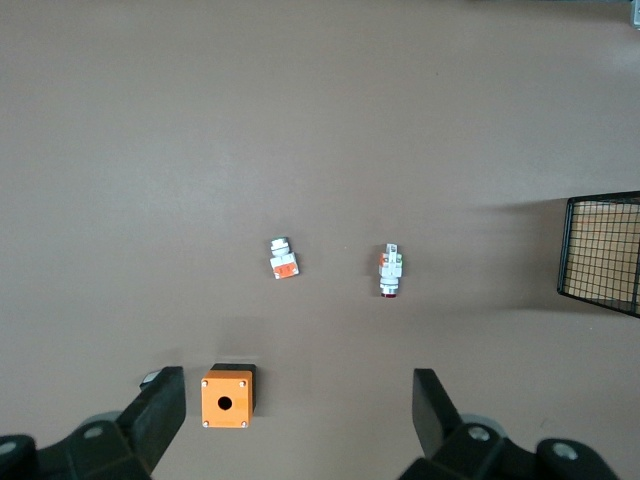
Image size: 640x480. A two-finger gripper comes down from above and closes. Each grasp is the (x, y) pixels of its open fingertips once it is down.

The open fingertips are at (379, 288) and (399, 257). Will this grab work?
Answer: No

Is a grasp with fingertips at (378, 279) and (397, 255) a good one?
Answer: No

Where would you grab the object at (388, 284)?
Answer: [[372, 269], [403, 270]]

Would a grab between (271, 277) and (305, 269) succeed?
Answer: Yes

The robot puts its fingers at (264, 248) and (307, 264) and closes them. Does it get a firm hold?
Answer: Yes

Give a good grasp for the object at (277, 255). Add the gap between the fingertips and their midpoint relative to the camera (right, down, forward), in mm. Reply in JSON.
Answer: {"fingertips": [[267, 262], [300, 251]], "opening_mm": 56, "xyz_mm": [-64, 21, 625]}

